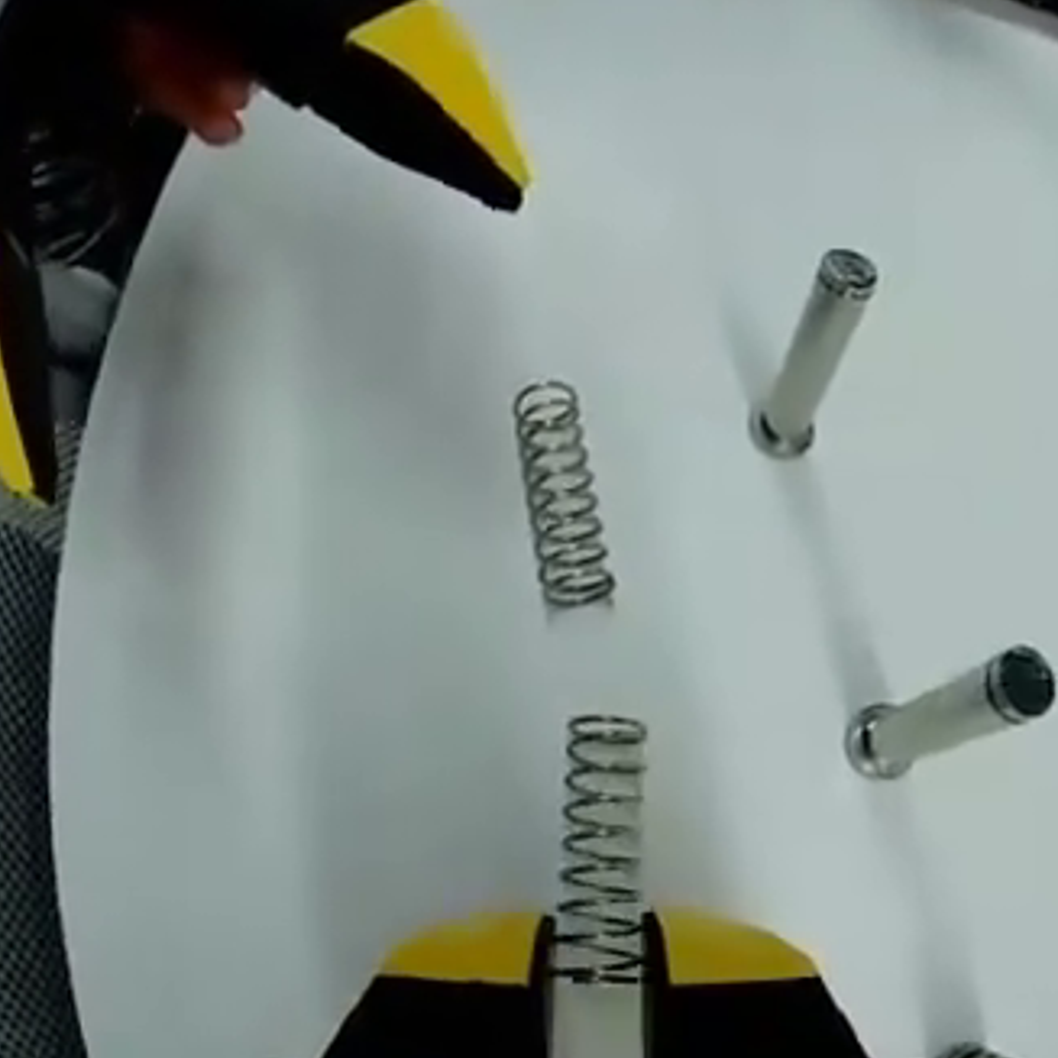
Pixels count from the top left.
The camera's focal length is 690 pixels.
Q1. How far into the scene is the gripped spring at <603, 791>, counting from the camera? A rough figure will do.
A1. 14 centimetres

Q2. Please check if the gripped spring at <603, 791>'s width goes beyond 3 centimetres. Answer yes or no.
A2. no

